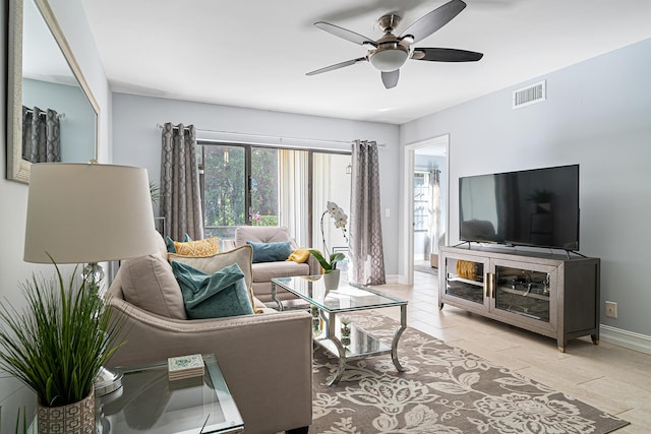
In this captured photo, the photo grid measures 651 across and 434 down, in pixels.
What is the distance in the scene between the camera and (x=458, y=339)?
343 centimetres

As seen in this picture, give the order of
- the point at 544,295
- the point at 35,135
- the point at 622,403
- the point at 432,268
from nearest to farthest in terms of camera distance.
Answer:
the point at 35,135 < the point at 622,403 < the point at 544,295 < the point at 432,268

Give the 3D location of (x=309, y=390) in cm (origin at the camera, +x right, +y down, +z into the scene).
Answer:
(-7, 82, 182)

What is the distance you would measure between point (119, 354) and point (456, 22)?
2.96 m

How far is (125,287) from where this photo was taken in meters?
1.70

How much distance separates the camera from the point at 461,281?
4.23 meters

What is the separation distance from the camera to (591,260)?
10.7ft

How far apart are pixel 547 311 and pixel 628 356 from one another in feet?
2.03

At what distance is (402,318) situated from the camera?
8.84 feet

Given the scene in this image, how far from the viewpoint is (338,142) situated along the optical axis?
5.87m

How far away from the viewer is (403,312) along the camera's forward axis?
106 inches

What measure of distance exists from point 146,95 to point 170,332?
3995mm

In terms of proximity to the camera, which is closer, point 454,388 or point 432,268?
point 454,388

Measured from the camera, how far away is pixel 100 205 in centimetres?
113

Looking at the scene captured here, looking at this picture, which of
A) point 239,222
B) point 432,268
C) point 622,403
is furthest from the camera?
point 432,268

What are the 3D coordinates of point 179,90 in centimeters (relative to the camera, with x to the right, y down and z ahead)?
(-171, -148, 454)

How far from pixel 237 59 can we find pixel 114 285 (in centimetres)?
250

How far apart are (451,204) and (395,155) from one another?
1.50 m

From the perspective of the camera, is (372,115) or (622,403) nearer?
(622,403)

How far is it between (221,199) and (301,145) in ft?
4.61

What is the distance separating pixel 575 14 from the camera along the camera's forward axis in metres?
2.70

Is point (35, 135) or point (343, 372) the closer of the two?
point (35, 135)

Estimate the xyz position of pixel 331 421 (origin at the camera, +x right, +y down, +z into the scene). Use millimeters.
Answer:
(30, 1097, 2074)
